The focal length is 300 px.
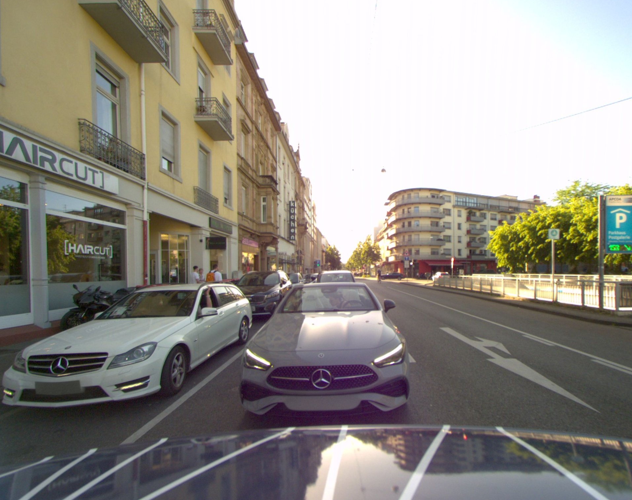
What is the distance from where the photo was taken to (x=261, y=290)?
10.4 m

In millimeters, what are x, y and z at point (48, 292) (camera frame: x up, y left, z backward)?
(-1042, 6250, -7720)

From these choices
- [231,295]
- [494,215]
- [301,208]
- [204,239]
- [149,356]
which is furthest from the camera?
[494,215]

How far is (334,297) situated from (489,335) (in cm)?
492

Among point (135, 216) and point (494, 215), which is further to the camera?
point (494, 215)

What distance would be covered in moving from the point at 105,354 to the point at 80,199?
6.73 m

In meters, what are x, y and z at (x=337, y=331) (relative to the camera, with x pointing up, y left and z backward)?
(-1.00, -0.27, -3.57)

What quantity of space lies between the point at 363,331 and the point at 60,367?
335 cm

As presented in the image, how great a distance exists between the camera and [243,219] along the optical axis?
20.9m

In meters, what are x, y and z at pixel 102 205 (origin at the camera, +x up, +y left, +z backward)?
(1.23, 6.07, -9.49)

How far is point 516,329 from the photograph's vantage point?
786 centimetres

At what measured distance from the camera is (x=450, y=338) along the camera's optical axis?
6857 millimetres

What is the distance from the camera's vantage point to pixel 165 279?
15888 millimetres

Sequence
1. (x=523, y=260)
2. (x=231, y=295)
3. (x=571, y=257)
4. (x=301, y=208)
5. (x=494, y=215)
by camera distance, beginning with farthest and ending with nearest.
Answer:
(x=494, y=215), (x=301, y=208), (x=523, y=260), (x=571, y=257), (x=231, y=295)

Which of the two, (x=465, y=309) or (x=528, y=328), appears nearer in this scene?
(x=528, y=328)

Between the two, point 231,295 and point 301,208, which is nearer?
point 231,295

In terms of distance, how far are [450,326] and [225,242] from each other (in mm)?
11110

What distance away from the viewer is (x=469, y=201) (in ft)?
208

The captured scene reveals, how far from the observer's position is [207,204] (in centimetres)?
1548

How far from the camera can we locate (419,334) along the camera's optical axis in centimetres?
743

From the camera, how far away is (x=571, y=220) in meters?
24.3

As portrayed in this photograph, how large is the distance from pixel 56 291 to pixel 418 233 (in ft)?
193

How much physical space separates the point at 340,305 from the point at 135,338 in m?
2.97
